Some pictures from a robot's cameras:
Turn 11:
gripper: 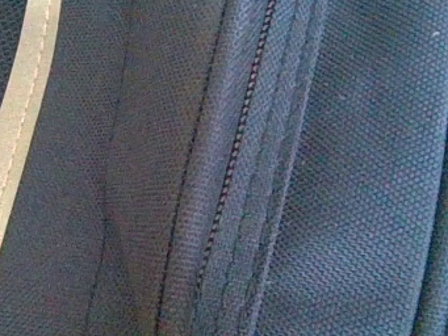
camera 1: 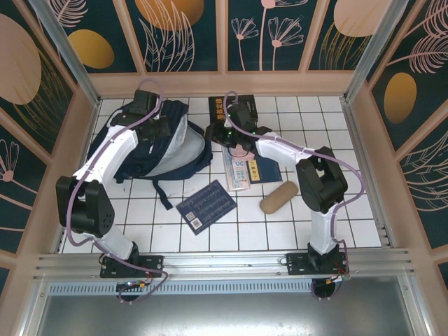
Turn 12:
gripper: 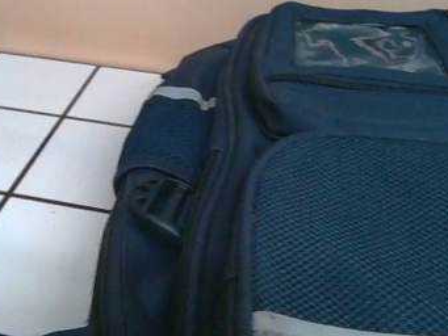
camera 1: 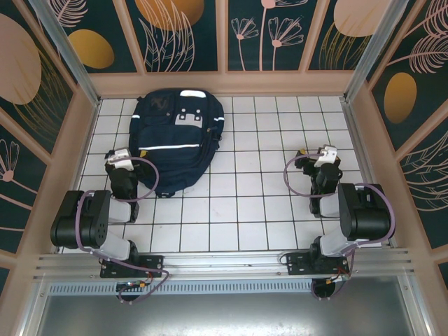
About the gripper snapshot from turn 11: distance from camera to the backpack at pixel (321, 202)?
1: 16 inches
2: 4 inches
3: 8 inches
2

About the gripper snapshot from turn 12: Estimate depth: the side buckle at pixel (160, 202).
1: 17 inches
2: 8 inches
2

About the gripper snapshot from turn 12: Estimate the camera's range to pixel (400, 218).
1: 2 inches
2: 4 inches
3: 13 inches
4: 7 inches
4

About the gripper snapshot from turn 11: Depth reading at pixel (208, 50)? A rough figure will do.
4 inches

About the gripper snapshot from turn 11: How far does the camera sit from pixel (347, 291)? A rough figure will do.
4 inches

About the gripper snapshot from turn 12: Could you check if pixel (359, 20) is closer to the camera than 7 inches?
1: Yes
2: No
2

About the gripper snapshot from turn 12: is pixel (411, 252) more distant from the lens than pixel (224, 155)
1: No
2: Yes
1

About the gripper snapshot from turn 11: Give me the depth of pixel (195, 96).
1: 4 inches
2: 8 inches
1

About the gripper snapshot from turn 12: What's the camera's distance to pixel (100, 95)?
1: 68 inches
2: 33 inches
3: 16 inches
3

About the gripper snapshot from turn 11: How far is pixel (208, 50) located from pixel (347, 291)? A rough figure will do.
2 inches

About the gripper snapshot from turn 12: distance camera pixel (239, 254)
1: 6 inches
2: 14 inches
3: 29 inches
1

